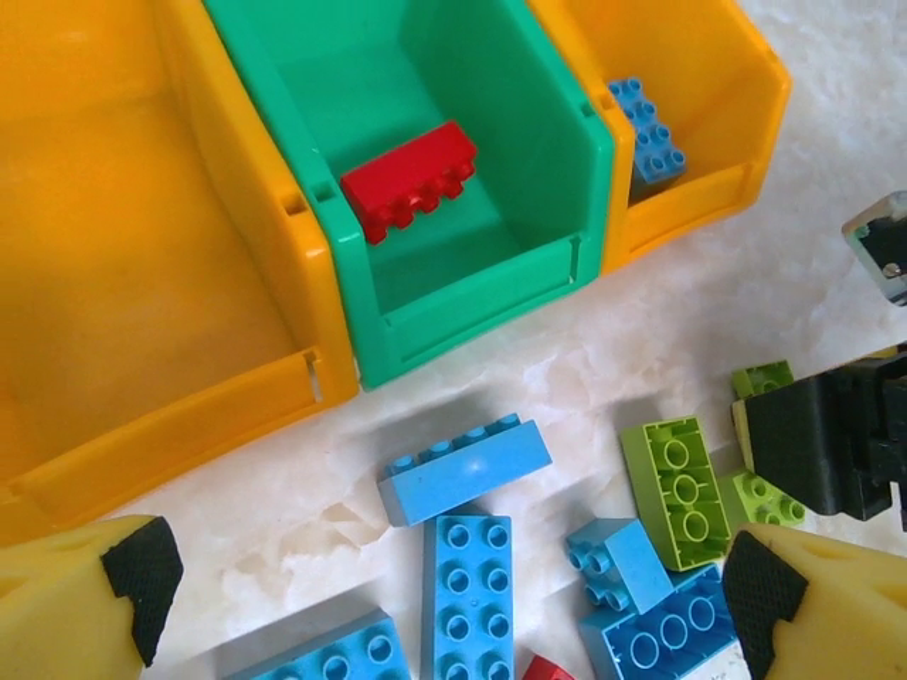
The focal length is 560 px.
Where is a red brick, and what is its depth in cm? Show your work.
Location: (408, 180)
Edges: (399, 148), (430, 211)
Apparent size = √((430 - 399)² + (211 - 148)²) = 70 px
True size ≈ 3.2 cm
Distance = focal length · true size / apparent size = 560 · 3.2 / 70 = 25.6 cm
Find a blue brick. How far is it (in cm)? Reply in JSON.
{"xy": [649, 131], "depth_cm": 30.5}
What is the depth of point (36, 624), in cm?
6.4
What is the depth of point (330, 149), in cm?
26.7
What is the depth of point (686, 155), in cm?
30.9
